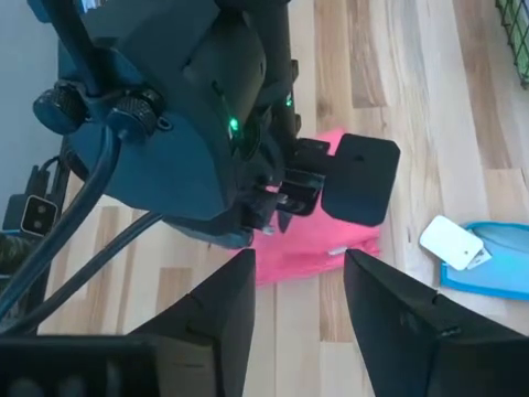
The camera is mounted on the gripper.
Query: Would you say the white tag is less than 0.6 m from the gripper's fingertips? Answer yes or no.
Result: yes
